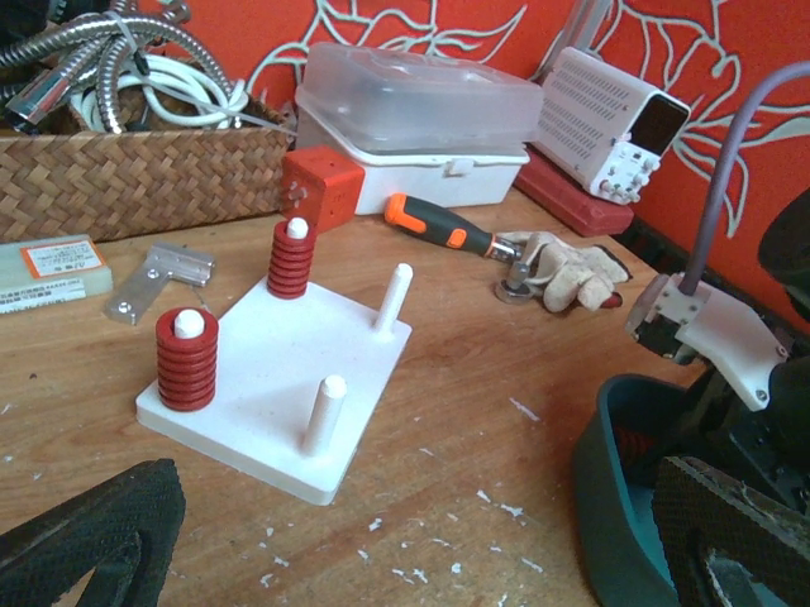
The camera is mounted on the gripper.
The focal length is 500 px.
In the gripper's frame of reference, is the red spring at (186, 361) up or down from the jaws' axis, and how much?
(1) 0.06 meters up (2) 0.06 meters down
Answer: 2
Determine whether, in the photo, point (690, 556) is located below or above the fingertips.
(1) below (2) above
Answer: 1
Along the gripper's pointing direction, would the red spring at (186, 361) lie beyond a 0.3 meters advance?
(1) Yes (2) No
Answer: 2
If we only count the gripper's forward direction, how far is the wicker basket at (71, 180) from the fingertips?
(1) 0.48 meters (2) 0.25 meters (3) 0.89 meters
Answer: 2
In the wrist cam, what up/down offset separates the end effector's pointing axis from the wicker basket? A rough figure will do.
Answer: 0.01 meters up
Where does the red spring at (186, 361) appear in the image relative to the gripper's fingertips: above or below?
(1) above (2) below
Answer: 1
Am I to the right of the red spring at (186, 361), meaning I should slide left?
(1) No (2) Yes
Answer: 2
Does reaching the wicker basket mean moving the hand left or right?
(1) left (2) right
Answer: 1
